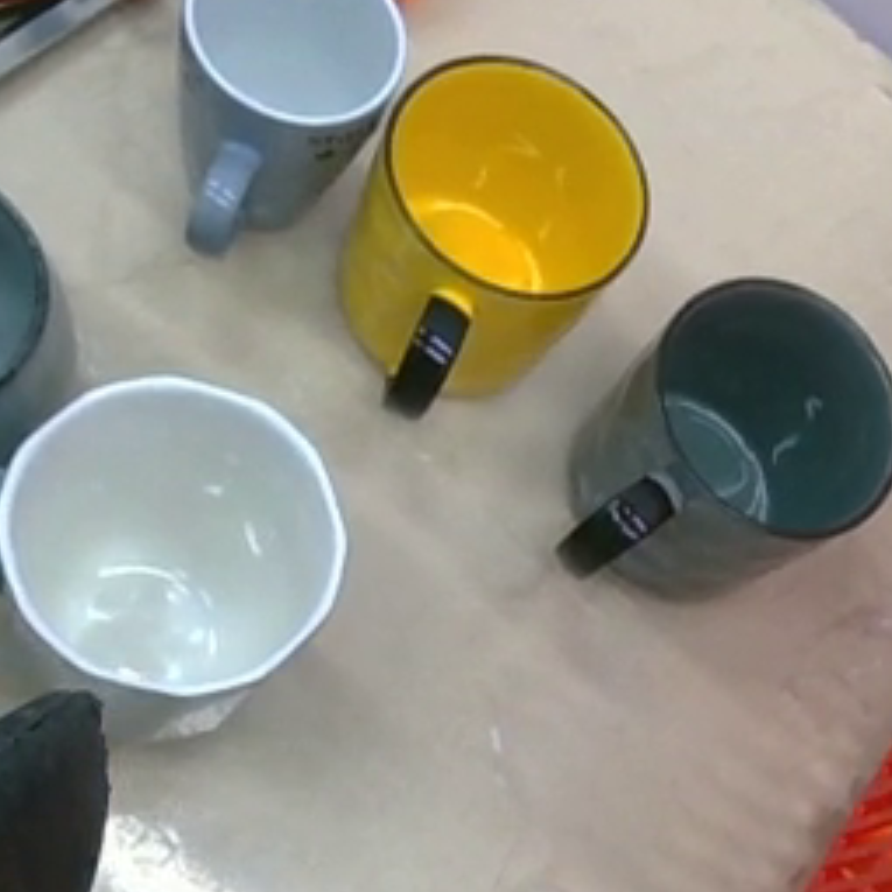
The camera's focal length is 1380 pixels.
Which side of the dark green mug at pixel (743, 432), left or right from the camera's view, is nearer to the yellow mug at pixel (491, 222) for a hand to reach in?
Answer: Left
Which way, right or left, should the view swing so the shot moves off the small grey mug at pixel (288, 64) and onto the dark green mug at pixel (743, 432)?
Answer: Right
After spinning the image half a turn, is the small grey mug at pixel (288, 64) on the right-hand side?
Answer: Yes
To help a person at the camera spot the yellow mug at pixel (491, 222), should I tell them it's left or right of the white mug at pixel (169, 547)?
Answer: Right
